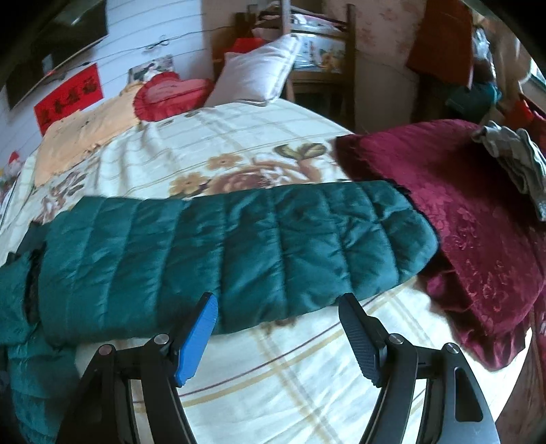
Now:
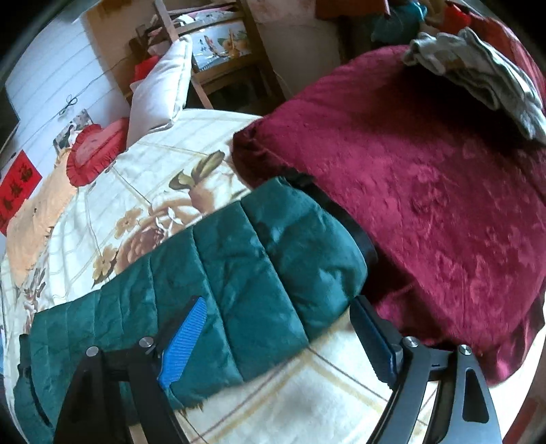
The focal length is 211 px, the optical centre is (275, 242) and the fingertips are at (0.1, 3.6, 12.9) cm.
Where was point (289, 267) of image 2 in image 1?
[395, 233]
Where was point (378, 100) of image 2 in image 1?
[448, 158]
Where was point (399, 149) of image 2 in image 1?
[454, 195]
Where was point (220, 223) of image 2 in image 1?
[346, 191]
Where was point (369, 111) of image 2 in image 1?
[440, 163]
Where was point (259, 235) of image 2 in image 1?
[375, 209]
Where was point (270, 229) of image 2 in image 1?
[384, 209]
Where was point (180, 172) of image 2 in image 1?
[284, 144]
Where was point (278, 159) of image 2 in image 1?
[375, 169]
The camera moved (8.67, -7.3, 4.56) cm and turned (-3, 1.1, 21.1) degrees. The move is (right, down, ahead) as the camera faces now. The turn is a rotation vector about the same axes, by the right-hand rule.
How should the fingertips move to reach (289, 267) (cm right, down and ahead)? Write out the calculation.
Same point in image 1: (395, 233)
Lens distortion: too large to triangulate
Depth ≈ 12.7 cm
Right of the camera = (x - centre x) · depth / focal length = (289 - 275) · 12.7 / 211 = 0.8 cm
Down from the camera = (y - centre y) · depth / focal length = (267 - 242) · 12.7 / 211 = 1.5 cm
From the fingertips = (right, down, depth) - fingertips = (0.8, 1.5, 12.7) - (0.1, 3.6, 12.9) = (0.7, -2.1, -0.2) cm
Between the fingers? no
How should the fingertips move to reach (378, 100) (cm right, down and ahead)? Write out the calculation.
Same point in image 1: (448, 158)
Lens distortion: too large to triangulate
Depth ≈ 19.2 cm
Right of the camera ≈ 12.7 cm
Down from the camera ≈ -17.5 cm
From the fingertips = (right, down, depth) - fingertips = (12.7, -17.5, 19.2) - (0.1, 3.6, 12.9) = (12.6, -21.1, 6.3) cm
Between the fingers? no
